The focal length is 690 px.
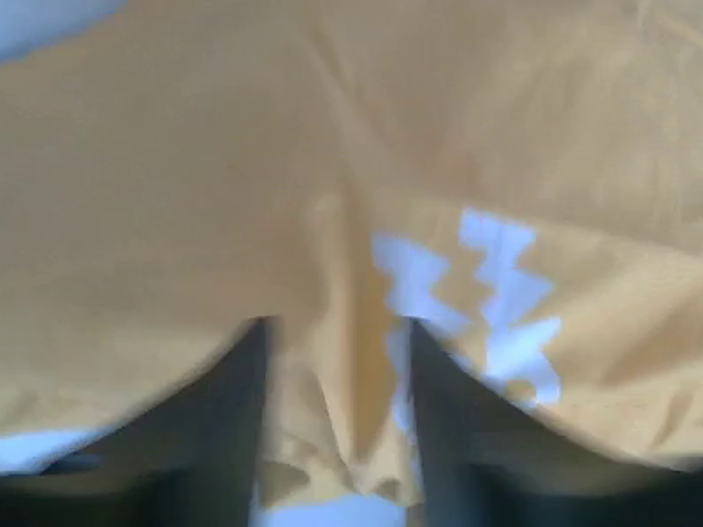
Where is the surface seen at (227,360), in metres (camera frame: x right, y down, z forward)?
(-0.021, 0.016, 0.114)

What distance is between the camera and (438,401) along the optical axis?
0.097 m

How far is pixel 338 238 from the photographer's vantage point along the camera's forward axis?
28.9 cm

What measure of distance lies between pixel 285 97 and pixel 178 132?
0.048 m

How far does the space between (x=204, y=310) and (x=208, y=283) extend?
1.0 centimetres

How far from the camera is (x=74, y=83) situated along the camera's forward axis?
255mm

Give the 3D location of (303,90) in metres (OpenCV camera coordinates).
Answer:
(-0.022, -0.073, 0.289)

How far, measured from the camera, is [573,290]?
0.340 metres

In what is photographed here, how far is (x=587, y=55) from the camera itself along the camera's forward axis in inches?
14.05

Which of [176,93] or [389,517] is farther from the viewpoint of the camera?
[389,517]

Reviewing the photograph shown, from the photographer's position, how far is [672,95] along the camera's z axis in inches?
15.38

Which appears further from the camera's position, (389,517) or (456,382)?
(389,517)

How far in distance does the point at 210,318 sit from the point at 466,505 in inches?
8.09

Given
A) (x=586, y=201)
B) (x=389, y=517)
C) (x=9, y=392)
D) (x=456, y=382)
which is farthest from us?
(x=389, y=517)

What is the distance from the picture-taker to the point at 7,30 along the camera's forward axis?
0.247 meters

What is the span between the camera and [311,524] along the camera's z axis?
45.8 centimetres

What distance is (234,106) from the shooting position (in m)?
0.275

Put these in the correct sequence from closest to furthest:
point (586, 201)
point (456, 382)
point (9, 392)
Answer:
point (456, 382) → point (9, 392) → point (586, 201)

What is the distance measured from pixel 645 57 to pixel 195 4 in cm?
24.9

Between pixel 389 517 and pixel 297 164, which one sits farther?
pixel 389 517

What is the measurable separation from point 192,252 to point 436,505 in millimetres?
198

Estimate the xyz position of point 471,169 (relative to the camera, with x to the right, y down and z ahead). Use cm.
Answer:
(5.5, -4.4, 32.3)

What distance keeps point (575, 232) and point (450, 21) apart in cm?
11.9
